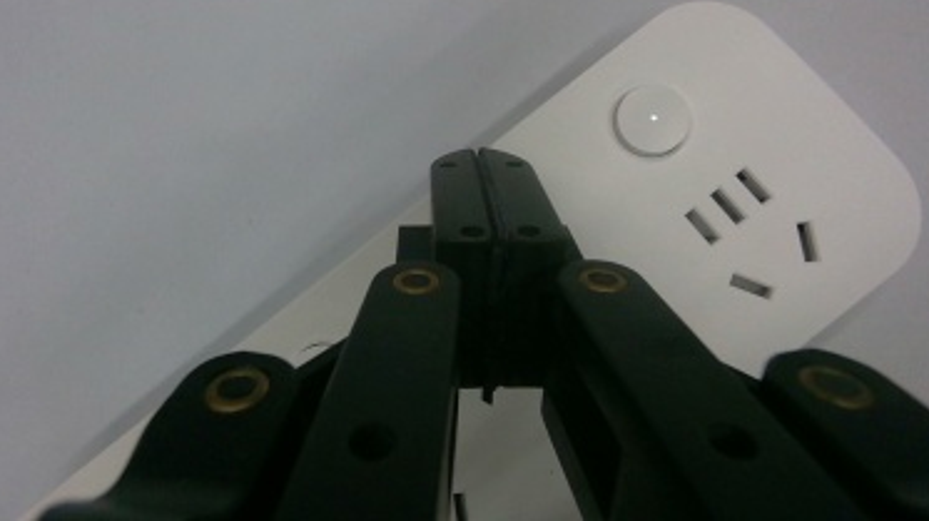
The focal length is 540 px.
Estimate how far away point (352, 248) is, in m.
0.145
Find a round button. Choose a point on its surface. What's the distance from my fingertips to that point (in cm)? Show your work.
Where the fingertips would meet: at (462, 198), depth: about 10.8 cm
Round button: at (653, 115), depth: about 11.0 cm
Forward = object depth - fingertip depth = 11.0 - 10.8 = 0.2 cm
Right of the fingertips: about 3.9 cm
Down from the fingertips: about -1.7 cm
Total distance = sqrt(forward^2 + right^2 + down^2) = sqrt(0.2^2 + 3.9^2 + (-1.7)^2) = 4.3 cm
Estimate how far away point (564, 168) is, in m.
0.111
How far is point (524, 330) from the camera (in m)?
0.083
